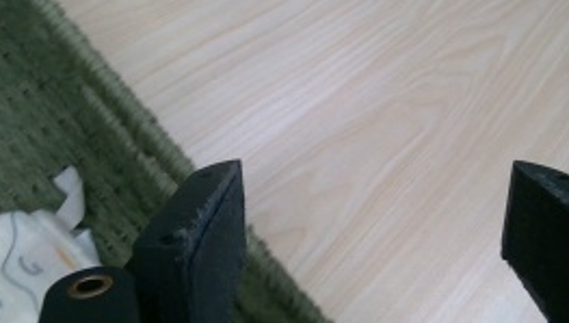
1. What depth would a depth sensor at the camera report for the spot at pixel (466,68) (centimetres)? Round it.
The camera is 35 centimeters from the spot at pixel (466,68).
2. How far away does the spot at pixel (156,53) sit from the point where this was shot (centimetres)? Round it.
Roughly 31 centimeters.
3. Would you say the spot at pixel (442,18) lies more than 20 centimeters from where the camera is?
Yes.
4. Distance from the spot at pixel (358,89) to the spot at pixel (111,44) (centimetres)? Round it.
I get 16 centimeters.
